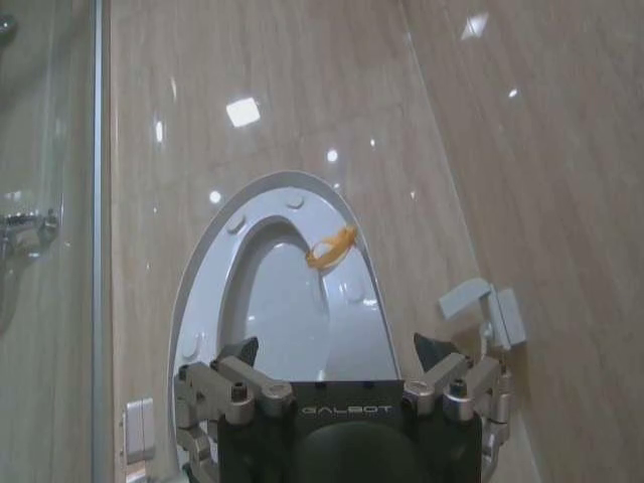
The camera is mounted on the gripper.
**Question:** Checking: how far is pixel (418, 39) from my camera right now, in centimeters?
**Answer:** 95.5 cm or so.

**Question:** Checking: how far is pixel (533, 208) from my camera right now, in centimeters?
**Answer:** 50.4 cm or so.

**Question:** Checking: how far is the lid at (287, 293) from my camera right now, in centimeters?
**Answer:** 63.7 cm or so.

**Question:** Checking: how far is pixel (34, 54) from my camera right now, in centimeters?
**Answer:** 125.6 cm or so.

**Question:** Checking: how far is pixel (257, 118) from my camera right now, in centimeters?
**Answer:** 106.4 cm or so.

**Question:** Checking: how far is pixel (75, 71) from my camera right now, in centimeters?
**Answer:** 119.0 cm or so.

